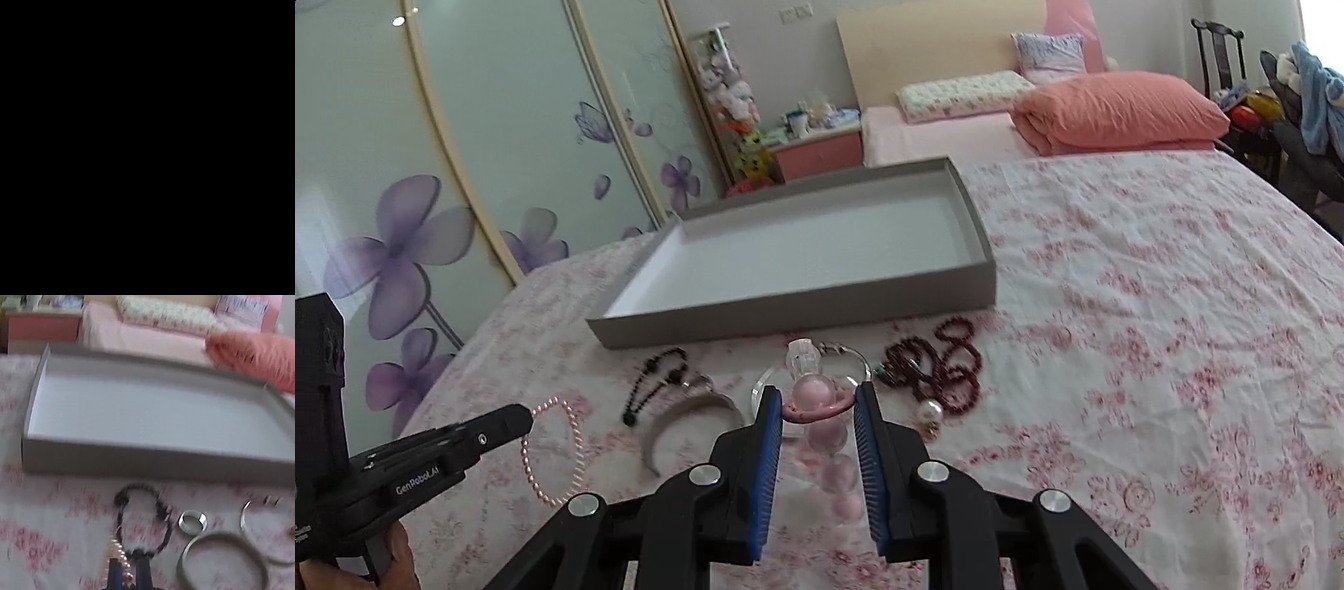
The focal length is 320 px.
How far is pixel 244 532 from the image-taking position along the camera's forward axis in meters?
0.239

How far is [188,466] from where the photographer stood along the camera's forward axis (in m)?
0.261

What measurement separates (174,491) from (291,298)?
2.749m

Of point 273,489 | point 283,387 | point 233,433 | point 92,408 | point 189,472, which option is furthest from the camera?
point 283,387

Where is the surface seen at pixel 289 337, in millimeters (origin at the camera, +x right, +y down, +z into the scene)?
(1276, -986, 2571)

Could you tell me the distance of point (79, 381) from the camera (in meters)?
0.385

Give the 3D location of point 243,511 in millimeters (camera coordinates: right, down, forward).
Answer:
(83, 57, 258)

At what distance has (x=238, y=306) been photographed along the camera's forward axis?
2107 mm

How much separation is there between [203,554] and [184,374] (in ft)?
0.932

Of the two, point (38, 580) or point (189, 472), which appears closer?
point (38, 580)

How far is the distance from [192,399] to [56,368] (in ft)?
0.587

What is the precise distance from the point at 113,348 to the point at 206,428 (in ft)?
3.747

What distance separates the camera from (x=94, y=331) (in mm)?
1575

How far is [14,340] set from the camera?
1792 millimetres

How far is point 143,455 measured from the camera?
244mm

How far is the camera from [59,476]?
24.4cm

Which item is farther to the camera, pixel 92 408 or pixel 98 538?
pixel 92 408

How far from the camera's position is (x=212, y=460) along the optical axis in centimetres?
26.0

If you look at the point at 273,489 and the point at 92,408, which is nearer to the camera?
the point at 273,489

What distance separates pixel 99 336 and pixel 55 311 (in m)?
0.485

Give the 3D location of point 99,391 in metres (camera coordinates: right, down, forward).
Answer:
(-0.056, -0.061, 0.371)

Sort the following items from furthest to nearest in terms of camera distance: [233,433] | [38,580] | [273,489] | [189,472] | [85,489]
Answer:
[233,433] > [273,489] > [189,472] > [85,489] > [38,580]

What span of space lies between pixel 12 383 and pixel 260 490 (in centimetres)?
30.0
